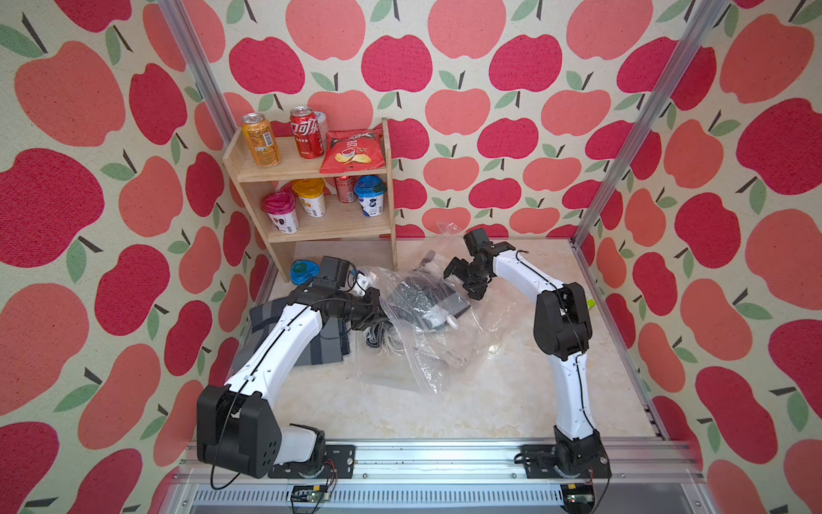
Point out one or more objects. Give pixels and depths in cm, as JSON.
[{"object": "wooden two-tier shelf", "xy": [291, 202], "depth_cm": 89.6}, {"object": "red chips bag", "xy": [361, 150], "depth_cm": 78.6}, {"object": "red cola can", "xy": [305, 121], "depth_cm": 75.1}, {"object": "aluminium front rail frame", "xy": [674, 484], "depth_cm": 73.9}, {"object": "small red can", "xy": [344, 184], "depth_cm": 98.1}, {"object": "pink lid cup", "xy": [279, 205], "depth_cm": 88.2}]
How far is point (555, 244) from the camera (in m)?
1.23
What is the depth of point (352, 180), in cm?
98.1
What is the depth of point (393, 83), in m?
0.85
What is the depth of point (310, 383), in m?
0.89
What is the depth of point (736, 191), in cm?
65.0
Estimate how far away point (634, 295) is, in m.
0.95
